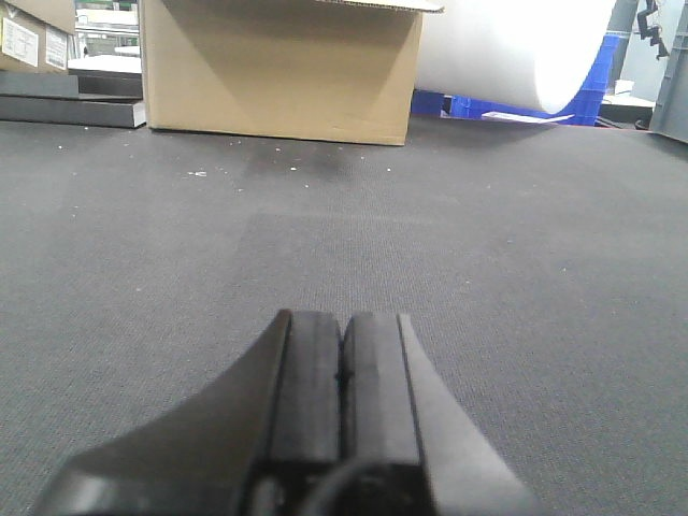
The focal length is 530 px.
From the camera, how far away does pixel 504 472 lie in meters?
0.068

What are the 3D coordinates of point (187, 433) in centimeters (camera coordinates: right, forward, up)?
(-1.9, 7.0, -2.6)

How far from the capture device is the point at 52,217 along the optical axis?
0.527m

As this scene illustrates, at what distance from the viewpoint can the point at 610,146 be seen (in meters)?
1.066

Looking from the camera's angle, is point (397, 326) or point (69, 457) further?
point (69, 457)

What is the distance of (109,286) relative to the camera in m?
0.408

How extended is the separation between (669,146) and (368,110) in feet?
2.169

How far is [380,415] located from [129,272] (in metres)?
0.391

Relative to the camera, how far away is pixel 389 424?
0.078 m

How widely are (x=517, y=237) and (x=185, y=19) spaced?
598 millimetres

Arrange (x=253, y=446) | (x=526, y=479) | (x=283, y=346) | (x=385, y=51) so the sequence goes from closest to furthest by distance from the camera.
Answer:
1. (x=253, y=446)
2. (x=283, y=346)
3. (x=526, y=479)
4. (x=385, y=51)

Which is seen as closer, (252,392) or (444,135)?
(252,392)

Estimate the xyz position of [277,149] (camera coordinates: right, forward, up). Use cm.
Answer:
(-8.6, 85.1, 13.6)

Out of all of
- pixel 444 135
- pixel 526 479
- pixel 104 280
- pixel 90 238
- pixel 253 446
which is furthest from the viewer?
pixel 444 135

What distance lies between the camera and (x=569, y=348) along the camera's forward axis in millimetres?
378

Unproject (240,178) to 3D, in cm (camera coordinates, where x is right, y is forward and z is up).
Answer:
(-11.9, 69.5, 7.3)

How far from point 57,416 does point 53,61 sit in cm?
92.6

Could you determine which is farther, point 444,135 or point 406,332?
point 444,135

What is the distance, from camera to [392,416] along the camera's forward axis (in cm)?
8.0

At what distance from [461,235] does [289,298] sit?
0.762 ft

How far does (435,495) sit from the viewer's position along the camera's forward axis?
6.1 cm

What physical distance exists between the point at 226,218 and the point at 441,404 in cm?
49.3

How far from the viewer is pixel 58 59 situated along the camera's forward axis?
102.6 cm
